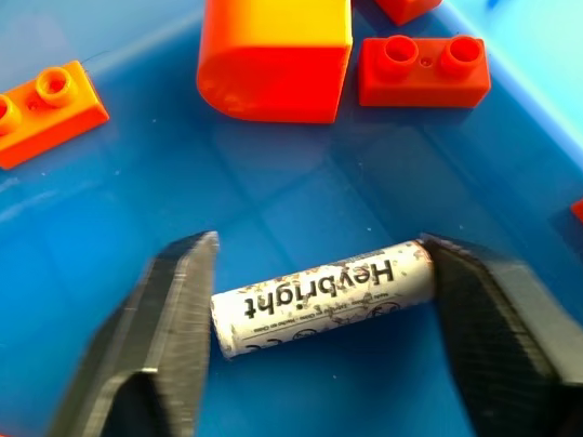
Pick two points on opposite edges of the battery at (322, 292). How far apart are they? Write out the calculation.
Actual size: about 1.4 cm
Endpoints: (316, 267), (332, 328)
Apparent size = sqrt((332 - 316)^2 + (328 - 267)^2) = 63 px
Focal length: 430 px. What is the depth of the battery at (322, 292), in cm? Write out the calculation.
Depth = focal length * actual size / apparent size = 430 * 1.4 / 63 = 9.6 cm
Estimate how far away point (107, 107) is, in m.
0.12
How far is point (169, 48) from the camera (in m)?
0.13
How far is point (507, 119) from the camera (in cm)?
11.8
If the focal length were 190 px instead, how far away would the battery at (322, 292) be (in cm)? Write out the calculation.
Depth = focal length * actual size / apparent size = 190 * 1.4 / 63 = 4.2 cm
